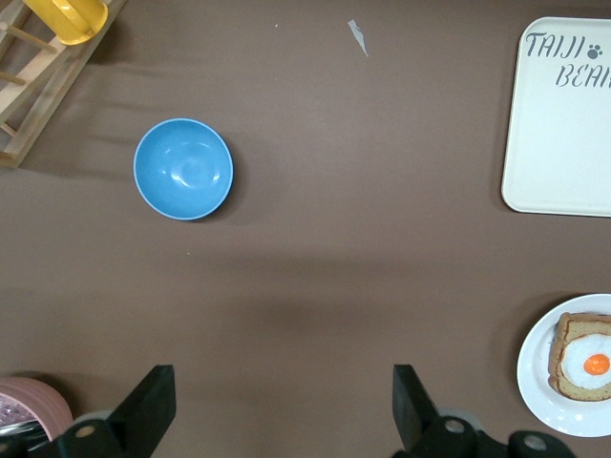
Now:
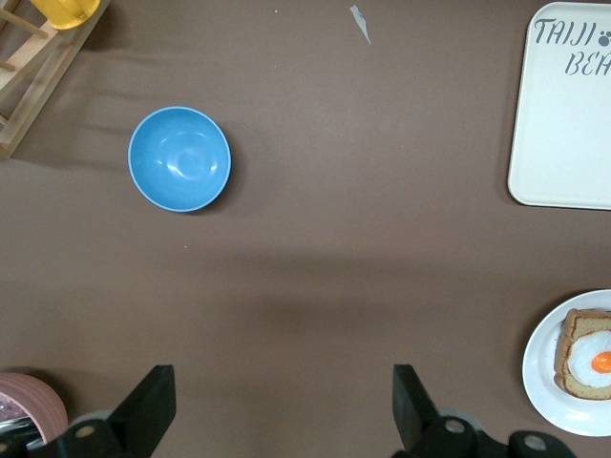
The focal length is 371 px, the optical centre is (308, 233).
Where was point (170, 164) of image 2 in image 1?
[174, 174]
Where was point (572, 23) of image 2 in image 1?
[562, 37]
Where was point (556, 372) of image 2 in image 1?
[550, 374]
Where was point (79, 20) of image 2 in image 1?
[87, 36]
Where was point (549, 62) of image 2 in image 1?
[540, 74]
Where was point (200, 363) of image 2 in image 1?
[202, 366]
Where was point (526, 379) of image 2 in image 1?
[521, 380]
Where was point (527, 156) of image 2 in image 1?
[520, 164]
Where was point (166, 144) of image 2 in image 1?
[170, 154]
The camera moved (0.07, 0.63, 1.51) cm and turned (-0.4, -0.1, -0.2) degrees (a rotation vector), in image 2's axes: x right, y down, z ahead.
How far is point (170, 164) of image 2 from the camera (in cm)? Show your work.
Same point in image 1: (174, 174)
Lens distortion: small
Without the rotation = (174, 174) rotated by (0.4, 0.1, 0.2) degrees = (175, 171)
Disparity in y = 171 - 164 = 7 px, too small to triangulate
Estimated depth: about 51.4 cm
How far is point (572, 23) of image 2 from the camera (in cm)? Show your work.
Same point in image 1: (562, 37)
Lens distortion: small
Without the rotation = (562, 37) rotated by (0.4, 0.1, 0.2) degrees = (565, 34)
Disparity in y = 34 - 23 = 11 px
Pixels from centre = 34 - 233 = -199 px
Depth = (focal length * move down - pixels from centre * move ahead) / disparity = (371 * 0.63 - (-199) * 1.51) / 11 = (233.73 - (-300.49)) / 11 = 534.22 / 11 = 48.6 cm
